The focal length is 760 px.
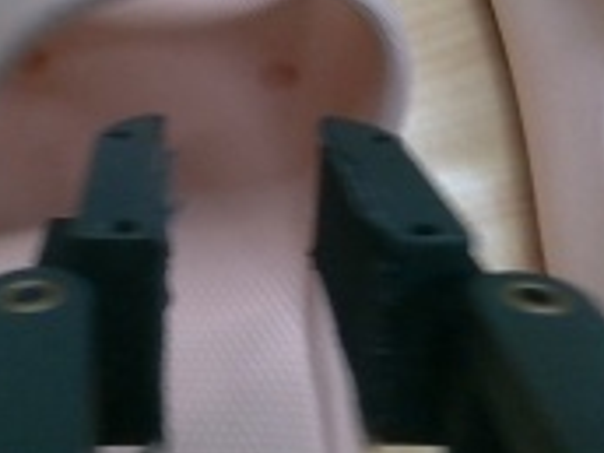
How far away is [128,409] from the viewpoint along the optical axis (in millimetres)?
83

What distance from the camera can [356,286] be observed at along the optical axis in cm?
8.8

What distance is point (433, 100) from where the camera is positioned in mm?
239

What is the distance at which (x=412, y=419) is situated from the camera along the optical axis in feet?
0.283

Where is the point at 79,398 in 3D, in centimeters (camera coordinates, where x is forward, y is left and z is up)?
(6.1, 1.8, -1.4)

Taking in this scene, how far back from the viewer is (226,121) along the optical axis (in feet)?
0.636

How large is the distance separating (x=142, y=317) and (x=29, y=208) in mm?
101

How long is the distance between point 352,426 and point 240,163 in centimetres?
7.0

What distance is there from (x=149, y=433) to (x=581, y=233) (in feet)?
0.502

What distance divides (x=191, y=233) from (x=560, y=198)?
0.100 meters

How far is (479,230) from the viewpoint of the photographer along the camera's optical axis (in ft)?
0.726

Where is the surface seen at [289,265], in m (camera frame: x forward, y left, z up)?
(0.196, 0.004, -0.010)

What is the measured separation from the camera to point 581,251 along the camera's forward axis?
0.207 meters

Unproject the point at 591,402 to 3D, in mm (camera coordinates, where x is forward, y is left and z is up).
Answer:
(65, -23, -14)

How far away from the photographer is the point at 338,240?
0.094 meters

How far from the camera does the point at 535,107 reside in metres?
0.233
